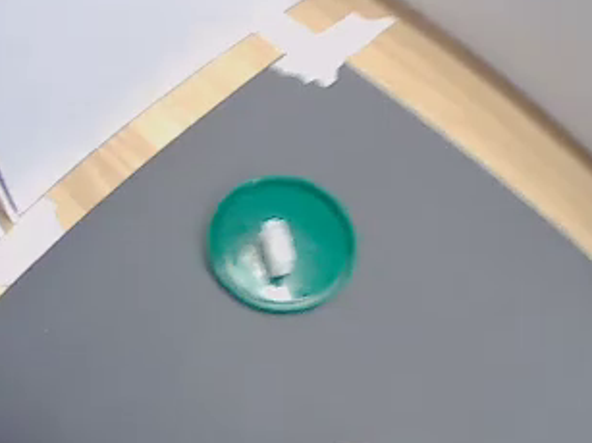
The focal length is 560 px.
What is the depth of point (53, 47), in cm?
22.4
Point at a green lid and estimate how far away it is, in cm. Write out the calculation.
Position in the image: (317, 220)
Opposite edges: (207, 245), (353, 245)
Apparent size = 353 - 207 = 146 px
Physical size ~ 8.6 cm
Distance = focal length * physical size / apparent size = 560 * 8.6 / 146 = 33.0 cm
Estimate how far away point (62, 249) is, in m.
0.286
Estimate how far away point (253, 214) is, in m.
0.324
